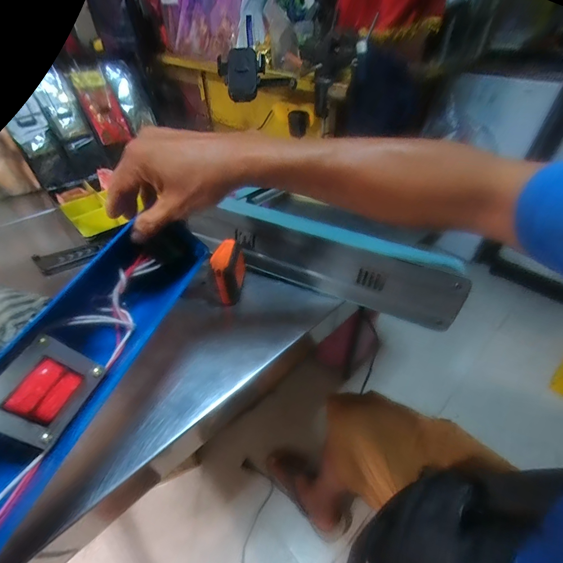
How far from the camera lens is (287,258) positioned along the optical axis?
0.474 meters

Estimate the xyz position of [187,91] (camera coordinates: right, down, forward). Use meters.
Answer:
(-0.355, -0.719, 1.156)

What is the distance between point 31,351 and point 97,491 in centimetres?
14.7

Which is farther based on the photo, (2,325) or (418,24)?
(418,24)

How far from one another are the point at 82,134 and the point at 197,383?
24.31 inches

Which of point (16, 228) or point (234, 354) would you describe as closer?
point (234, 354)

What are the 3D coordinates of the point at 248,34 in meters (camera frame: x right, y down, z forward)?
(-0.085, -0.636, 0.788)

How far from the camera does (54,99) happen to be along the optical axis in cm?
61.5

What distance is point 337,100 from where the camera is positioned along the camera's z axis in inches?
27.99

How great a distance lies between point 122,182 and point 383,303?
0.346 meters

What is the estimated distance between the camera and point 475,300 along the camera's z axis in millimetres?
1269

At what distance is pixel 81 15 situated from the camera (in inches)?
50.64

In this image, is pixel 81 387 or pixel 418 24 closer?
pixel 81 387

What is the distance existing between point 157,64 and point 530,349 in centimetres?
184.4

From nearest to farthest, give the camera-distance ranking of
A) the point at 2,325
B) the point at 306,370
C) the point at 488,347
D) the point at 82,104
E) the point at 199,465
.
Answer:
the point at 2,325 → the point at 82,104 → the point at 199,465 → the point at 306,370 → the point at 488,347

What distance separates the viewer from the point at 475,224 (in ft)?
0.877

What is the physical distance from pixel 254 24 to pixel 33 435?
94.1 centimetres

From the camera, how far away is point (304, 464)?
95.6 centimetres

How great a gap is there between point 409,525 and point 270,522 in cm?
68.7

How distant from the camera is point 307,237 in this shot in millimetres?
439

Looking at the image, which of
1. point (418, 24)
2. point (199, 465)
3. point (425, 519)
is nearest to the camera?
point (425, 519)

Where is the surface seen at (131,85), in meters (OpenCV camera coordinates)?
(-0.341, -0.446, 0.695)

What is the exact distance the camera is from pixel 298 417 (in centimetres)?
105.1
